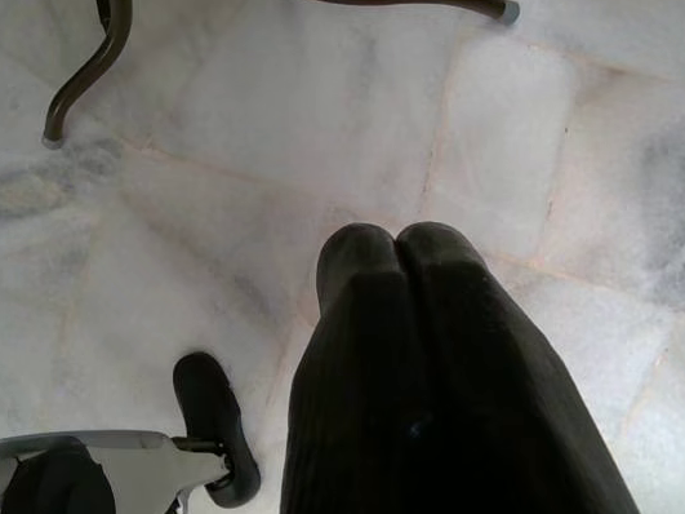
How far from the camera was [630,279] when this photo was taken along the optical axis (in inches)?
23.68

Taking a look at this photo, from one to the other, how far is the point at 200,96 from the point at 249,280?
0.839ft

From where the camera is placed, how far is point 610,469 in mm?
63

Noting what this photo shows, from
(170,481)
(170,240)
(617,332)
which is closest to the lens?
(170,481)

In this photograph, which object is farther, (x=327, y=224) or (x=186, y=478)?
(x=327, y=224)

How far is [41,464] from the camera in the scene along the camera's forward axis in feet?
1.06

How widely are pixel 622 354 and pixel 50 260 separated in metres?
0.74

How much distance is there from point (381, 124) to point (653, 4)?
13.63 inches

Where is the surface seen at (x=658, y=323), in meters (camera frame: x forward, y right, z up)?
(0.596, 0.359, -0.075)

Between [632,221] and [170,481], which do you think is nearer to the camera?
[170,481]

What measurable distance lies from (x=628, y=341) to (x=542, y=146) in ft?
0.81

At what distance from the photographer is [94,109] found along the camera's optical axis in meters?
0.71

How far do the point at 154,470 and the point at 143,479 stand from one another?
0.73 inches

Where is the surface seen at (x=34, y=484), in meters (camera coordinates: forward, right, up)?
(0.314, -0.186, -0.137)

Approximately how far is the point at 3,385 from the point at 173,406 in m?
0.26

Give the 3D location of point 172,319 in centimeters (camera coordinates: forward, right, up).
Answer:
(67.8, -22.2, -8.2)

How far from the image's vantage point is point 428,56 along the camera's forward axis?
0.65m

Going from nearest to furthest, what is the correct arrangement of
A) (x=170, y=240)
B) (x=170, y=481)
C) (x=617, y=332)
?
(x=170, y=481), (x=617, y=332), (x=170, y=240)

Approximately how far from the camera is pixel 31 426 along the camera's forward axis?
71.0cm

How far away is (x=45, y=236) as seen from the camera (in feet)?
2.35

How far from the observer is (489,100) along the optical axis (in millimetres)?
631

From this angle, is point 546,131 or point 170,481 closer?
point 170,481

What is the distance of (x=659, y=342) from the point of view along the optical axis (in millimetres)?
595
